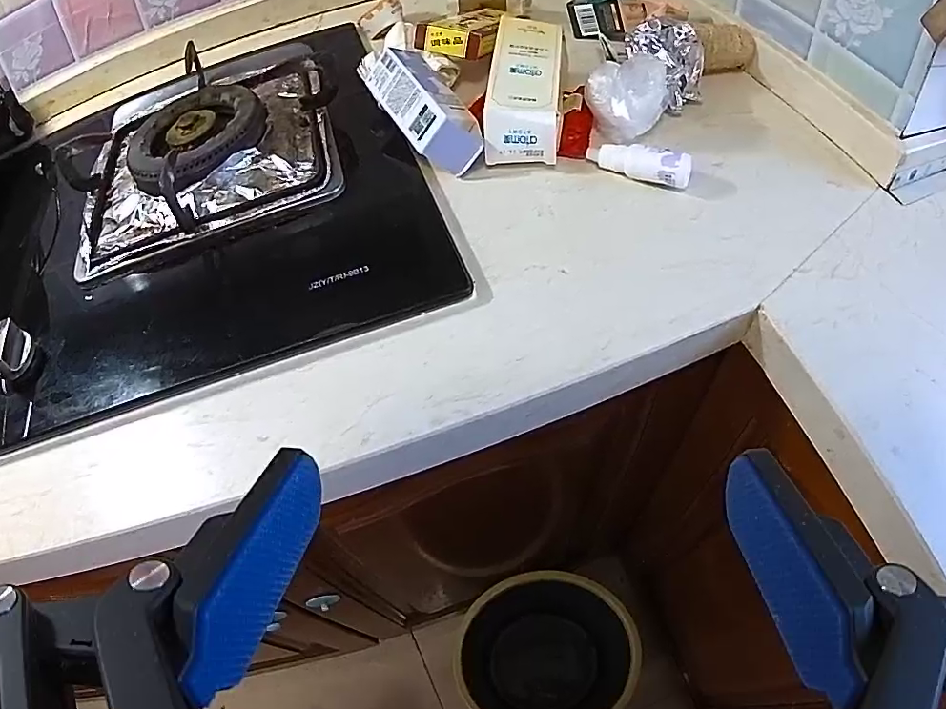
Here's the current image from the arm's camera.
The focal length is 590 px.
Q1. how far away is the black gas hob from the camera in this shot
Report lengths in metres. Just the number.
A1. 0.350

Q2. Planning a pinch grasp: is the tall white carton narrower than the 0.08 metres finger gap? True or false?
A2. true

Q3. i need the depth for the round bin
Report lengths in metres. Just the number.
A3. 0.776

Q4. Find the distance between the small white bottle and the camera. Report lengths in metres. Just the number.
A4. 0.376

